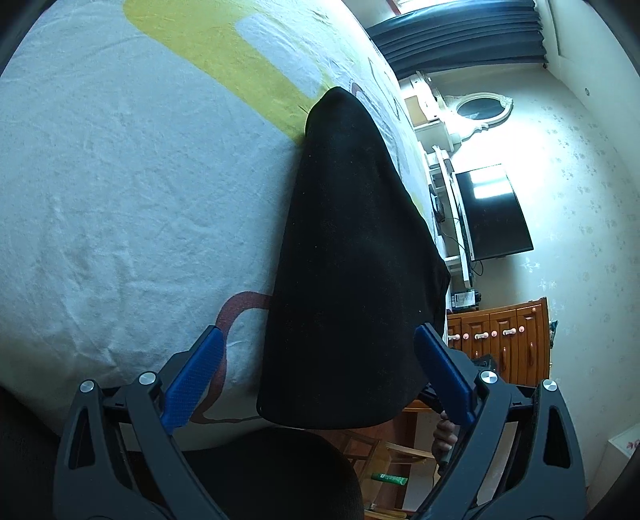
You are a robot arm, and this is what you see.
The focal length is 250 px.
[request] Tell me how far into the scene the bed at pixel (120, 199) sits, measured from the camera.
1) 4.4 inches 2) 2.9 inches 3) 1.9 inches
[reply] 2
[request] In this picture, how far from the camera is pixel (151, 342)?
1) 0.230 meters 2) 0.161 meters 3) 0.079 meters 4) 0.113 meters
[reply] 3
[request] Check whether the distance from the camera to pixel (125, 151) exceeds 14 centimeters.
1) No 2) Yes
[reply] 1
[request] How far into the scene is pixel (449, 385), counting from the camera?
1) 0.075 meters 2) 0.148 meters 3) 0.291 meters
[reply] 1
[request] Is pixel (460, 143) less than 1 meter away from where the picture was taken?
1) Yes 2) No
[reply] 2
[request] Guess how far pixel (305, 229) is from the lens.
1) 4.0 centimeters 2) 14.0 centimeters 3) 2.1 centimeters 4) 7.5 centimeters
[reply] 2
